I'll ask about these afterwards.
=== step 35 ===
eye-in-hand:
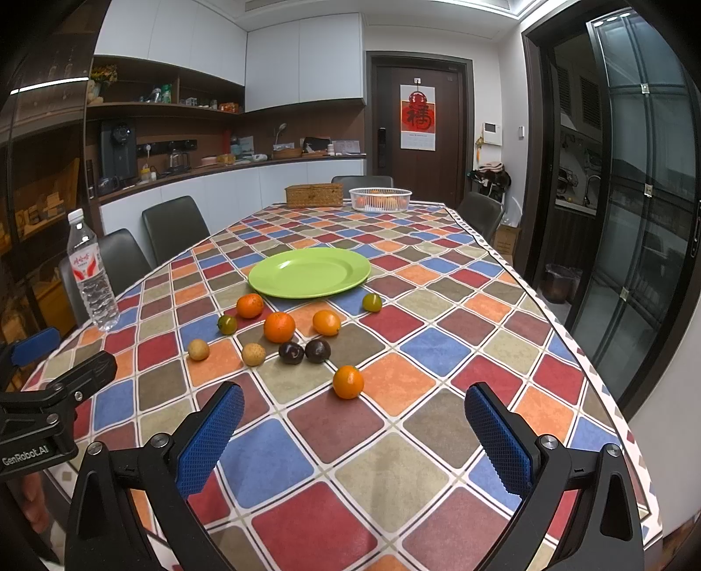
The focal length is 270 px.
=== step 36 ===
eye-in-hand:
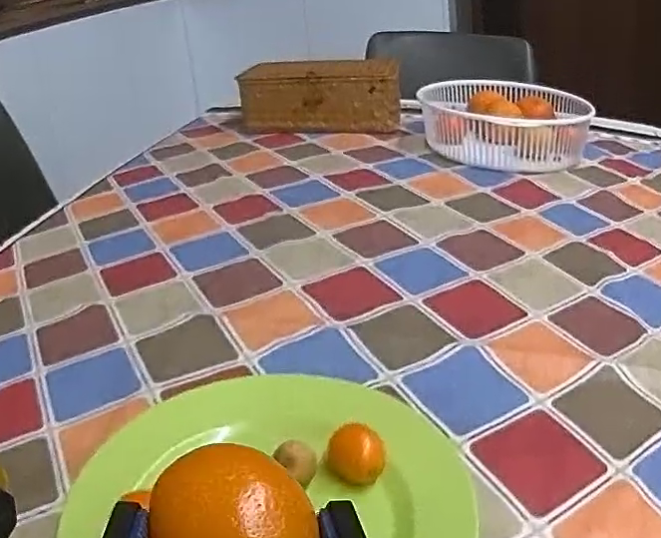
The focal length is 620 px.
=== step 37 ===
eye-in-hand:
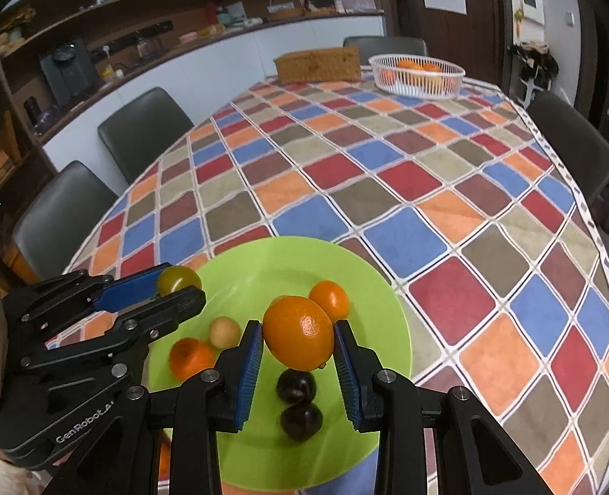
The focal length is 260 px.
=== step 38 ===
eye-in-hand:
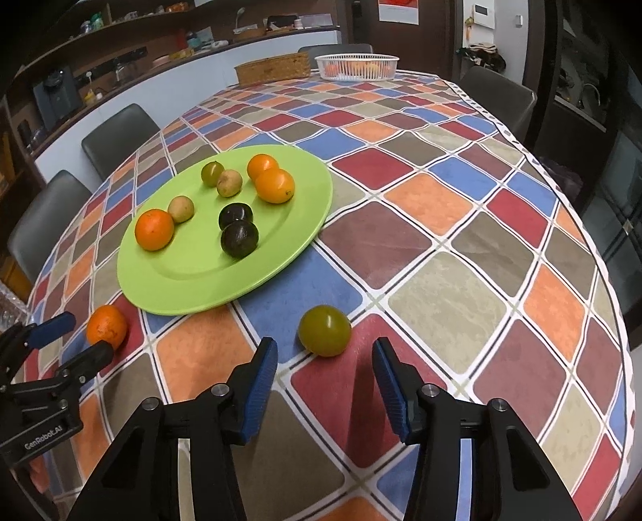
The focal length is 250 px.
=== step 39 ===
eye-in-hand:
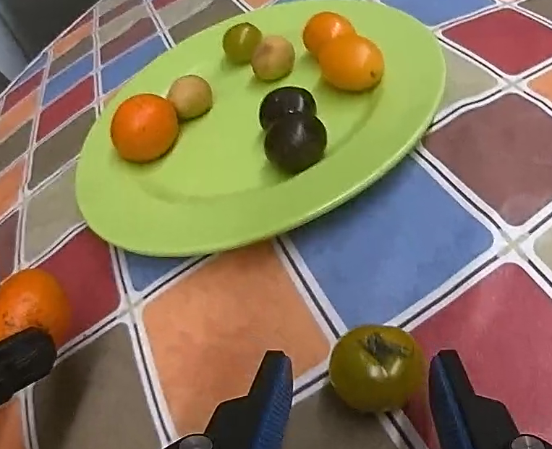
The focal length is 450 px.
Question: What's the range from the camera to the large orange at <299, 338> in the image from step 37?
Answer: 10.7 cm

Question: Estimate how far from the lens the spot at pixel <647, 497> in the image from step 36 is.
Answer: 31.0 cm

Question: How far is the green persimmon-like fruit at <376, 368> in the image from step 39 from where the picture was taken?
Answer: 12.1 cm

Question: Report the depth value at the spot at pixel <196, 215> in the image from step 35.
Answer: 118.4 cm

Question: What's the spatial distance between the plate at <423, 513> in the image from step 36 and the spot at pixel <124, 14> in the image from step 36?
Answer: 171.3 cm

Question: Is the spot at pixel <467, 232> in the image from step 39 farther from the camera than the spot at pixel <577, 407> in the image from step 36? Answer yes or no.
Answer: No

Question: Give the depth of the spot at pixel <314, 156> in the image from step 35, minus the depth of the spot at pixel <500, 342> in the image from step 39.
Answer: 186.1 cm

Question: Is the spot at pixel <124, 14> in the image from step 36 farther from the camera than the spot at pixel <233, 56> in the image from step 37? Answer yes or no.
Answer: Yes

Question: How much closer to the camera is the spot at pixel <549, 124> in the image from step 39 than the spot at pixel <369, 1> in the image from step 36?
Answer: 163.8 cm

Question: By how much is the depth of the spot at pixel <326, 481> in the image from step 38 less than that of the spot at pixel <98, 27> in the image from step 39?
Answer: 42.0 cm

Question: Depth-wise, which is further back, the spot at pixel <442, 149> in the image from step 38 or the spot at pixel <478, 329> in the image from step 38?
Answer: The spot at pixel <442, 149> in the image from step 38

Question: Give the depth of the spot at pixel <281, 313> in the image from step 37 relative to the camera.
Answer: 11.3 cm

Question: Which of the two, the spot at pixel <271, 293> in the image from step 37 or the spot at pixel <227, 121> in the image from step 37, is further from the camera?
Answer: The spot at pixel <227, 121> in the image from step 37

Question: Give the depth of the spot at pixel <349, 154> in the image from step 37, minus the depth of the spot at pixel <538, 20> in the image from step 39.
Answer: 12.0 cm

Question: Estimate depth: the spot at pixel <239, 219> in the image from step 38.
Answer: 17.7 cm

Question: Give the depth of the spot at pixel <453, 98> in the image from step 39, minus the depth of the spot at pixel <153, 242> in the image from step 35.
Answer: -71.5 cm

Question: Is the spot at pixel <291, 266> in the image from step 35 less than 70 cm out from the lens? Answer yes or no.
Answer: Yes

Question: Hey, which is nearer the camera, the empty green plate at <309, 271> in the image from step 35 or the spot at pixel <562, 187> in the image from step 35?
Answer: The empty green plate at <309, 271> in the image from step 35

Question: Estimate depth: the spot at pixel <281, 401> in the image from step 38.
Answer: 12.3 cm

